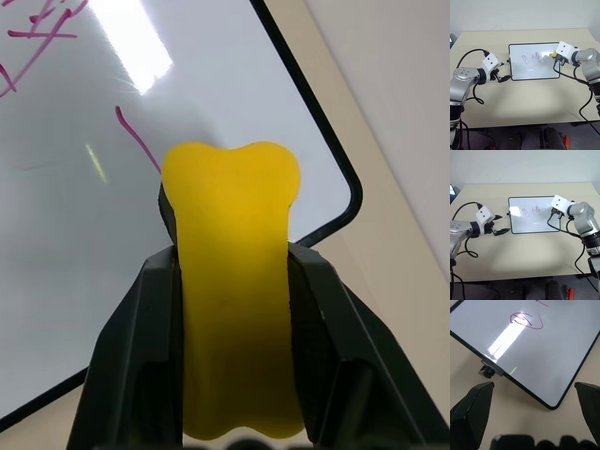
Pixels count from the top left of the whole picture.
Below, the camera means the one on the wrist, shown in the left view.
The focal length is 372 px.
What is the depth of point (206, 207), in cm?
8.1
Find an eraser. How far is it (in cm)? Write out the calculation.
Position in the image: (234, 281)
Endpoints: (231, 149), (234, 428)
Apparent span = sqrt((234 - 231)**2 + (428 - 149)**2) = 279 px
Physical span ~ 6.1 cm
Depth = focal length * physical span / apparent span = 372 * 6.1 / 279 = 8.1 cm
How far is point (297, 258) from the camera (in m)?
0.080
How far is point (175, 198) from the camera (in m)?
0.081
